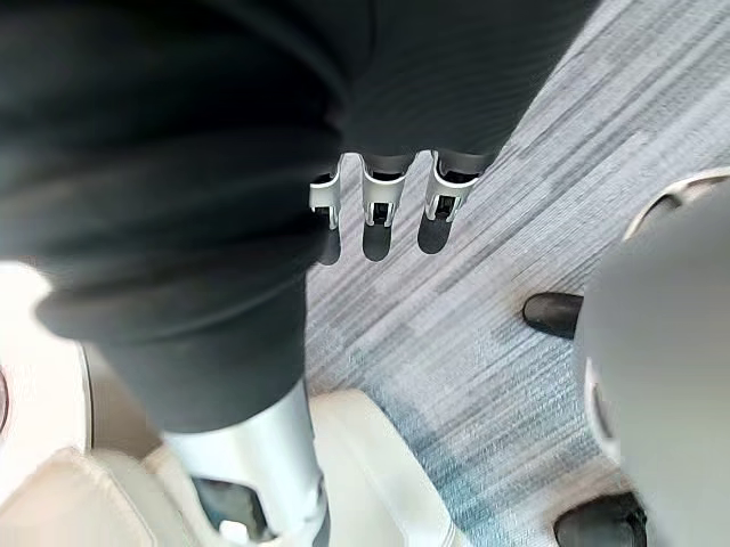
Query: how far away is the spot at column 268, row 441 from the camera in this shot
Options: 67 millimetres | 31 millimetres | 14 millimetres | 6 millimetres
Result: 67 millimetres
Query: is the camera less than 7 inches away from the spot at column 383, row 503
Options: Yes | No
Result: No
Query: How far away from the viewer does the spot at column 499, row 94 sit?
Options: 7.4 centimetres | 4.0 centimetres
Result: 7.4 centimetres
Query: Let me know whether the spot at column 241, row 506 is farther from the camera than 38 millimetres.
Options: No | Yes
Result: Yes
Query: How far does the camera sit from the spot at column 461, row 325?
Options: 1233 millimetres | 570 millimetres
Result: 570 millimetres
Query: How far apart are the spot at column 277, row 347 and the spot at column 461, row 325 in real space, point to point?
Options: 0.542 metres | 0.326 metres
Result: 0.542 metres
